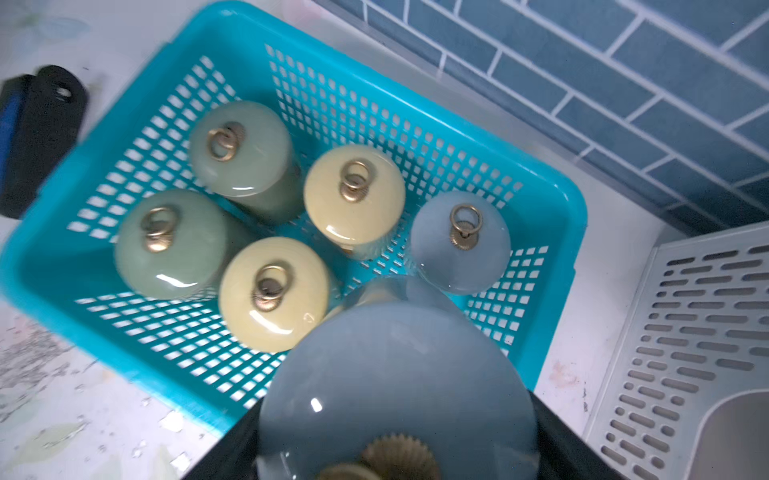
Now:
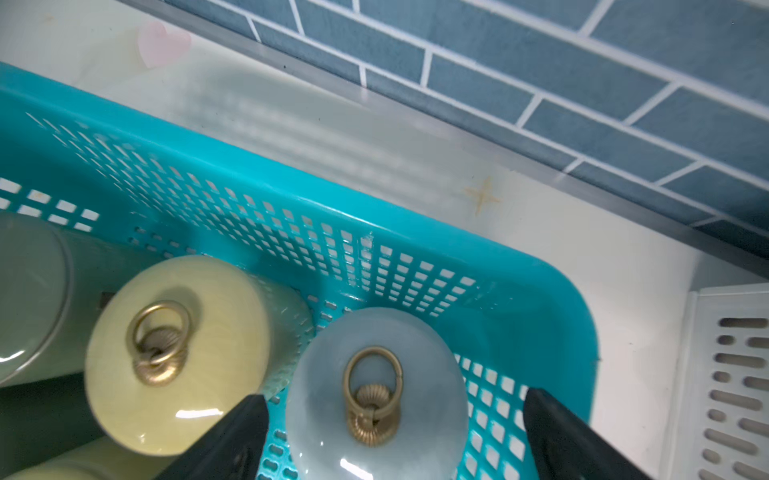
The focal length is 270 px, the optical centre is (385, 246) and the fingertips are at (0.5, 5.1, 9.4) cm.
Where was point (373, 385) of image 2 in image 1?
[465, 222]
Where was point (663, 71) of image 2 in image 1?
[652, 86]
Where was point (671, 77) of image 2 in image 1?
[657, 91]
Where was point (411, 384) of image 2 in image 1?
[485, 226]
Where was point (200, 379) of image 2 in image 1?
[374, 204]
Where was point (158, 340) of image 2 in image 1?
[354, 179]
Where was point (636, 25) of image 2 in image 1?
[640, 53]
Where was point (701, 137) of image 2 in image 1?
[673, 136]
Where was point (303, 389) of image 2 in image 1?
[426, 217]
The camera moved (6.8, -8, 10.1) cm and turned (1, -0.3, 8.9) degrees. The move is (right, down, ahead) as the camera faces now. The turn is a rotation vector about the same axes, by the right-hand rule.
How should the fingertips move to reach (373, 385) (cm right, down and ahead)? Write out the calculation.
Same point in image 1: (465, 222)
Lens distortion: small
Without the rotation = (465, 222) rotated by (-1, 0.3, -8.9) degrees = (462, 215)
Parallax in y = 215 - 385 = -170 px
Pixels from centre = 215 - 246 = -31 px
Depth = (focal length * move down - pixels from centre * move ahead) / parallax = (270 * (-8) - (-31) * 10.1) / (-170) = (-2160 - (-313.1)) / (-170) = -1846.9 / (-170) = 10.9 cm
Right of the camera ~ -0.5 cm
Down from the camera ~ 5.2 cm
From the fingertips = (right, down, depth) - fingertips = (-0.5, 5.2, 10.9) - (0.5, 5.1, 9.4) = (-1.0, 0.1, 1.5) cm
Would the fingertips close on that exact spot? maybe
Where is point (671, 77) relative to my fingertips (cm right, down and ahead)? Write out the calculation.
Same point in image 1: (657, 91)
Lens distortion: small
Without the rotation = (657, 91) rotated by (-1, 0.3, -8.9) degrees = (630, 57)
Parallax in x = 630 - 671 = -41 px
Pixels from centre = 630 - 385 = 245 px
Depth = (focal length * move right - pixels from centre * move ahead) / parallax = (270 * 6.8 - 245 * 10.1) / (-41) = (1836 - 2474.5) / (-41) = -638.5 / (-41) = 15.6 cm
Right of the camera ~ 16.5 cm
Down from the camera ~ -9.2 cm
From the fingertips = (right, down, depth) - fingertips = (16.5, -9.2, 15.6) - (0.5, 5.1, 9.4) = (16.0, -14.3, 6.2) cm
Would the fingertips close on that exact spot? no
